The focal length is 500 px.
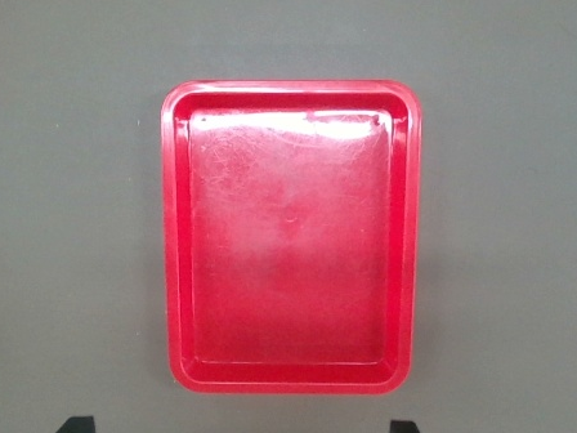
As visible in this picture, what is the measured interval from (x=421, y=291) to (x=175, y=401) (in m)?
0.312

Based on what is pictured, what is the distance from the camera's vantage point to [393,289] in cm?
54.6

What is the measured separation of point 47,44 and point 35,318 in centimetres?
30.4

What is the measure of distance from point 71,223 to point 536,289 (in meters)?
0.525

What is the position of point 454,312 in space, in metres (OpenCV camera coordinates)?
(0.187, 0.109, 0.559)

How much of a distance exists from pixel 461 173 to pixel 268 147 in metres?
0.210

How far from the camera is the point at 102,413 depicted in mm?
573

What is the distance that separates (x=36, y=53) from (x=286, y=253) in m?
0.343

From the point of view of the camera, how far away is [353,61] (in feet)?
1.755

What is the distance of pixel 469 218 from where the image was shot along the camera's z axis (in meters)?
0.549

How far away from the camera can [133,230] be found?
1.813 ft

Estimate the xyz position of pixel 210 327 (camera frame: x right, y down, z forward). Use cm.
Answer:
(-8.9, 12.7, 56.1)

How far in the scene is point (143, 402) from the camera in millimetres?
571

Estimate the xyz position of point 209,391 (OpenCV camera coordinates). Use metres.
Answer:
(-0.087, 0.192, 0.535)

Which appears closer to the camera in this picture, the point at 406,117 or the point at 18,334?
the point at 406,117

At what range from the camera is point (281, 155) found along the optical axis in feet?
1.780

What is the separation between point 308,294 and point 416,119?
0.717 ft

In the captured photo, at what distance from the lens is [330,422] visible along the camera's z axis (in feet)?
1.876

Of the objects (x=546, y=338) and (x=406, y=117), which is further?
(x=546, y=338)

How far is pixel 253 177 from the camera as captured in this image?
0.545 meters

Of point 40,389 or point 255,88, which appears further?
point 40,389
